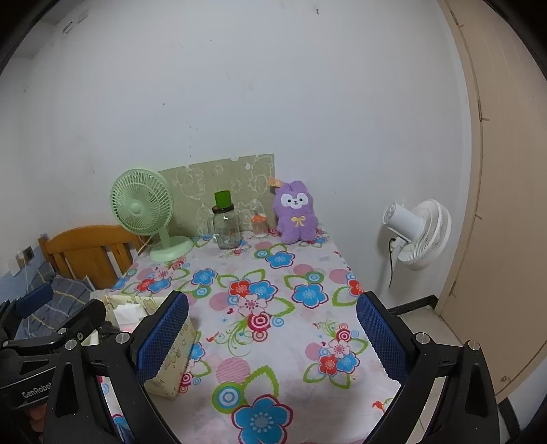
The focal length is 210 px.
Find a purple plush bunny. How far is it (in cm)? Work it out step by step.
Position in the image: (293, 202)
Opposite edges: (277, 216), (313, 209)
Apparent size = √((313 − 277)² + (216 − 209)²) = 37 px
True size ≈ 12.0 cm
Distance from the camera = focal length × true size ÷ apparent size = 210 × 12.0 ÷ 37 = 68.1 cm
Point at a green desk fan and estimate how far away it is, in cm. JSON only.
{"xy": [141, 199], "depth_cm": 51.6}
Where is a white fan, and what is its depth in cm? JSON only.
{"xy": [422, 230], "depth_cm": 63.3}
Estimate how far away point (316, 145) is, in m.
0.705
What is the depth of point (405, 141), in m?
0.694
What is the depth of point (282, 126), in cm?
67.1
